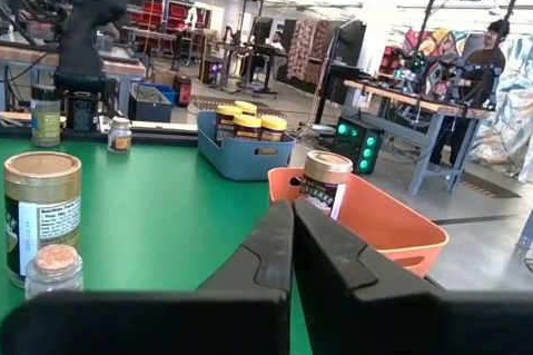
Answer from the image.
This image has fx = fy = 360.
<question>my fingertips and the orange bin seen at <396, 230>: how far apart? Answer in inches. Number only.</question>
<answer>15.3</answer>
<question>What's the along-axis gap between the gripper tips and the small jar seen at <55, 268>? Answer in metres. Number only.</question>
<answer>0.127</answer>
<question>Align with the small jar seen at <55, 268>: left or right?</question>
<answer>left</answer>
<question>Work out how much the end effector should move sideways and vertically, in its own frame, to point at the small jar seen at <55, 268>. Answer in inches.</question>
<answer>left by 6.2; down by 4.6</answer>
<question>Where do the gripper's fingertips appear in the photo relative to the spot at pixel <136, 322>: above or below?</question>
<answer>above</answer>
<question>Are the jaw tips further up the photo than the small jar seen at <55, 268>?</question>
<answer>yes</answer>
